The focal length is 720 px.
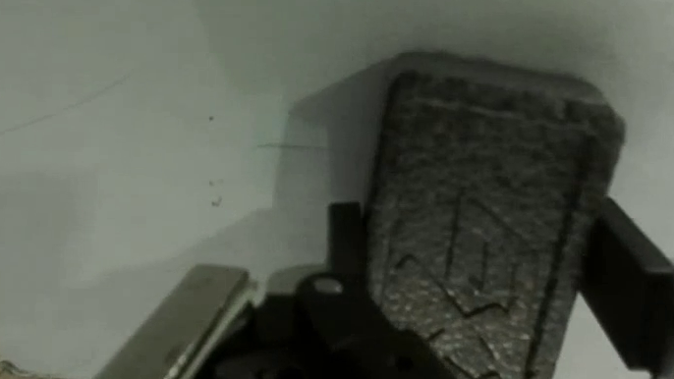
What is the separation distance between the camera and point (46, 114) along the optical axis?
19.9 cm

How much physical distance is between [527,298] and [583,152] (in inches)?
1.34

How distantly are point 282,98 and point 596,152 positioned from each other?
81mm

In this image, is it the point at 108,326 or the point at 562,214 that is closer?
the point at 562,214

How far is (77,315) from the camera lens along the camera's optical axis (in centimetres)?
21.3

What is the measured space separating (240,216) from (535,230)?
0.273 feet

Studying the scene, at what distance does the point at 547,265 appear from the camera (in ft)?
0.509

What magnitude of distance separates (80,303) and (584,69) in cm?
15.4

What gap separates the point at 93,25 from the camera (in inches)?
7.52

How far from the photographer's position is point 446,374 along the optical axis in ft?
0.308

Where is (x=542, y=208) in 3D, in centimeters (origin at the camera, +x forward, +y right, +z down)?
(15.3, 4.4, 0.4)

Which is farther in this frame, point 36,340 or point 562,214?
point 36,340

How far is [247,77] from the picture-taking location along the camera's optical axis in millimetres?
190

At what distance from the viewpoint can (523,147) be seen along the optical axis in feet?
0.498

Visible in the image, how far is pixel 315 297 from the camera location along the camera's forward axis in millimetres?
119

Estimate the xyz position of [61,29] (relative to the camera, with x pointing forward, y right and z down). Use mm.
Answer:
(193, -73, -43)

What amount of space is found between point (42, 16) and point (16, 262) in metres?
0.072

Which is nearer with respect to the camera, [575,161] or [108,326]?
[575,161]

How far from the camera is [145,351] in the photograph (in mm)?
104

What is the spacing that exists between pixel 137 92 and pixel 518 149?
0.338 feet

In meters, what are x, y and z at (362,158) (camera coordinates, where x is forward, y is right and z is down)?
(0.191, 0.007, -0.008)
